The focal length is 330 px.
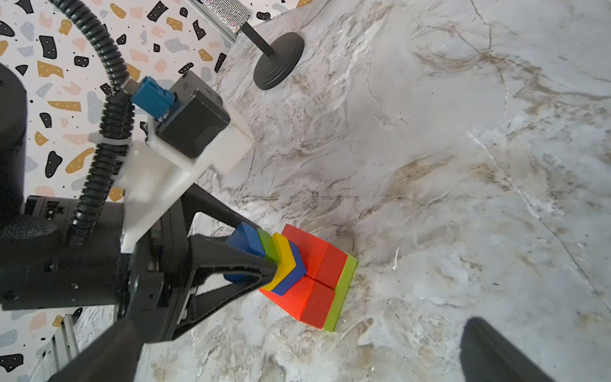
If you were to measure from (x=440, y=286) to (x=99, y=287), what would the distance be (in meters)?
0.221

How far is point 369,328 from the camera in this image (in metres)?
0.277

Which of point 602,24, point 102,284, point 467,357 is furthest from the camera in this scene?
point 602,24

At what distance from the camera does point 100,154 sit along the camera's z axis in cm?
15.5

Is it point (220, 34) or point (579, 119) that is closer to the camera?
point (579, 119)

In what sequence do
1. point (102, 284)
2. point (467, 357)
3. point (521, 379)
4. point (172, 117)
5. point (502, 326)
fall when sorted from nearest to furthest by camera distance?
point (521, 379) < point (467, 357) < point (172, 117) < point (102, 284) < point (502, 326)

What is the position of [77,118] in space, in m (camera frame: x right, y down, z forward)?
(-0.489, -0.148, 0.693)

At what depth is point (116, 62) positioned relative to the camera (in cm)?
14.1

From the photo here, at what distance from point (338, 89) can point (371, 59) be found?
5.5cm

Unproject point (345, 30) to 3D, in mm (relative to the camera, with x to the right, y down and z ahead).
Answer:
(61, -232, 488)

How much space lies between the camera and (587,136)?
226mm

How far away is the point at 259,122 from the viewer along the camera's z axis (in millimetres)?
541

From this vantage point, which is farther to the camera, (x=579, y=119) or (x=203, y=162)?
(x=579, y=119)

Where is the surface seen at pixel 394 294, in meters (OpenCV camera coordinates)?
(0.069, 0.073, 0.273)

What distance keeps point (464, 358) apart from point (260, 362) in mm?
270

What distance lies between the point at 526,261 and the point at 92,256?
259mm

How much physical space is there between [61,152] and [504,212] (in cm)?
79.6

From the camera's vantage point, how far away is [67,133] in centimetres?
68.7

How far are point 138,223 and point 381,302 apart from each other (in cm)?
18.9

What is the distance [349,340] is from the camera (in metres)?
0.284

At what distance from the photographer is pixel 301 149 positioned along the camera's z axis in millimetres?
434

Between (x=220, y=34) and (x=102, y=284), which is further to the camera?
(x=220, y=34)

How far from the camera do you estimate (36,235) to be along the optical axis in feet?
0.552
